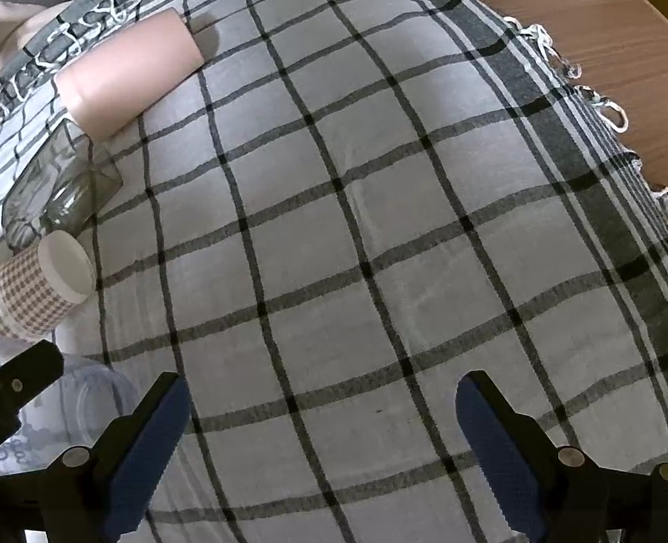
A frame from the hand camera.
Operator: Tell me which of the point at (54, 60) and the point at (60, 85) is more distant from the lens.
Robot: point at (54, 60)
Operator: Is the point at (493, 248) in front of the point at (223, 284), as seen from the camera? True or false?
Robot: True
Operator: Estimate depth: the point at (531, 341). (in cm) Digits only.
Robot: 16.9
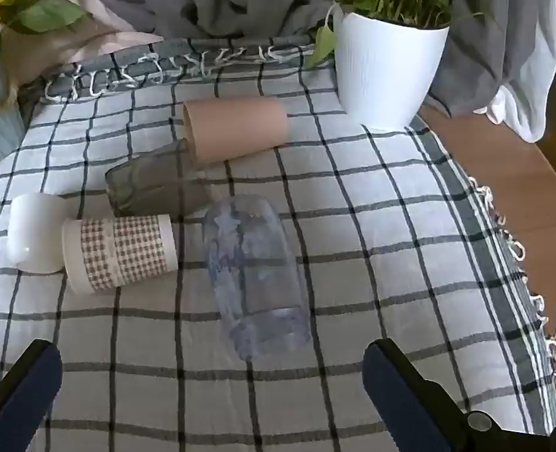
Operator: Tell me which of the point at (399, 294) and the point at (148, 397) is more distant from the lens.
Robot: point at (399, 294)
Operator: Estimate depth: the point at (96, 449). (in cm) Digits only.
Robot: 22.9
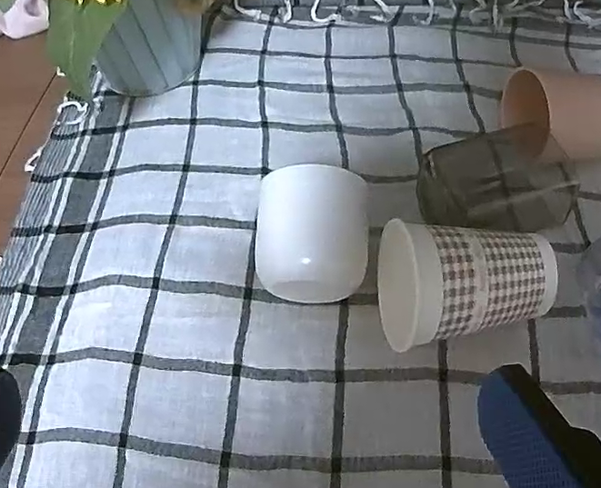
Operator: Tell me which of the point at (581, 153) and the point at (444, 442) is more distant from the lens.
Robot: point at (581, 153)
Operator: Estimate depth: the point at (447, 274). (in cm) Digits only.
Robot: 27.7
